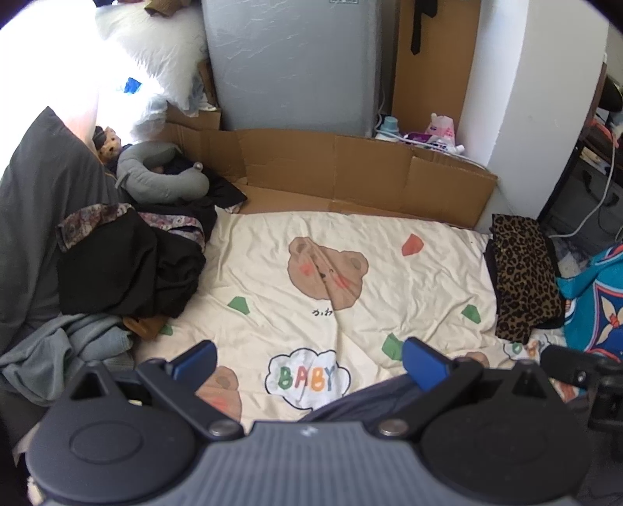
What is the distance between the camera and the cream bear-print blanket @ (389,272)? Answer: It's 26.8 inches away.
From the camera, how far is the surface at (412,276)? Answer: I'd estimate 26.4 inches.
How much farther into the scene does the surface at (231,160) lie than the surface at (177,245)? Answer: 9.8 inches more distance.
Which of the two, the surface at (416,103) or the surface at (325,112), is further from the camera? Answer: Probably the surface at (416,103).
